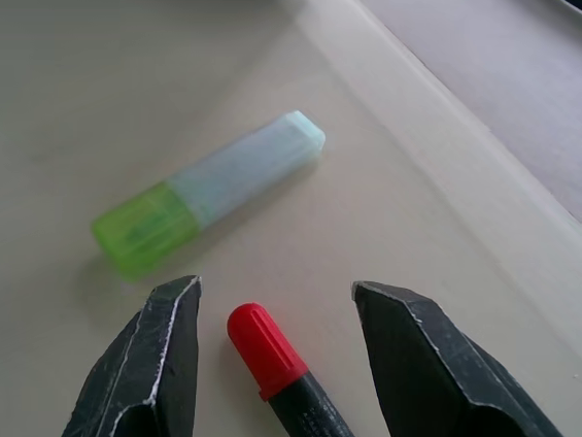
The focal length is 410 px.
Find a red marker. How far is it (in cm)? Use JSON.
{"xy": [279, 370], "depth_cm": 12.9}
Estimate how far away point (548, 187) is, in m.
0.187
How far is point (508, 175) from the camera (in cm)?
18.8
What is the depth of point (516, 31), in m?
0.233
